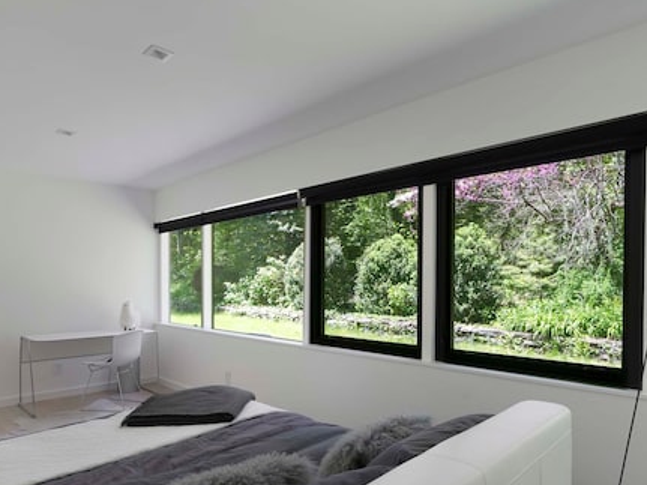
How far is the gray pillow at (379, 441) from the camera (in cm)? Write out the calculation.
Edge pixels: (320, 476), (423, 415)
Physical span ≈ 39.6 cm
Apparent span = √((423 − 320)² + (476 − 415)²) = 120 px
Focal length ≈ 460 px
Distance from the camera = focal length × physical span / apparent span = 460 × 39.6 / 120 = 151.8 cm
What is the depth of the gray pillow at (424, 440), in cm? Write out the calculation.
Edge pixels: (374, 466), (477, 413)
Physical span ≈ 35.7 cm
Apparent span = √((477 − 374)² + (466 − 413)²) = 116 px
Distance from the camera = focal length × physical span / apparent span = 460 × 35.7 / 116 = 141.6 cm
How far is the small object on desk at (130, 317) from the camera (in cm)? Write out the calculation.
Edge pixels: (128, 300), (128, 331)
Physical span ≈ 33.9 cm
Apparent span = 331 − 300 = 31 px
Distance from the camera = focal length × physical span / apparent span = 460 × 33.9 / 31 = 503.0 cm
